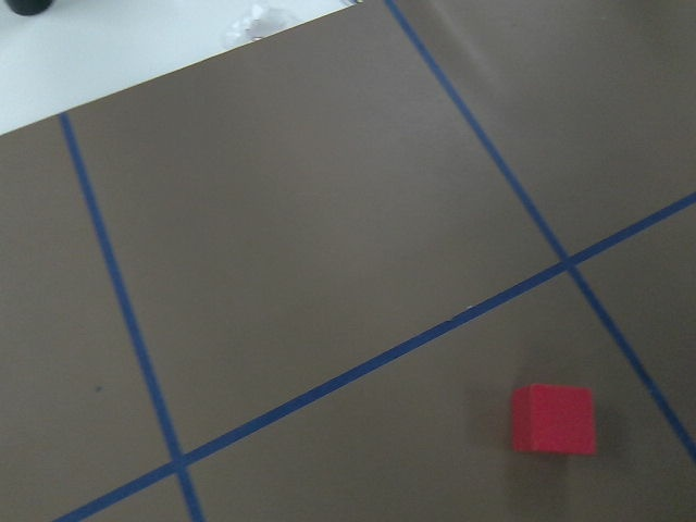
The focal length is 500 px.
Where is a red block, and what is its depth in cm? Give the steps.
Pixel: (551, 415)
Edges: (554, 385), (554, 451)
Apparent span = 451 - 385 = 66 px
Real span ≈ 5.2 cm
Depth = focal length × real span / apparent span = 500 × 5.2 / 66 = 39.4 cm
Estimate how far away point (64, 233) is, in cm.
49.0
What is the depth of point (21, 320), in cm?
46.0
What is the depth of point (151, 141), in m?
0.528
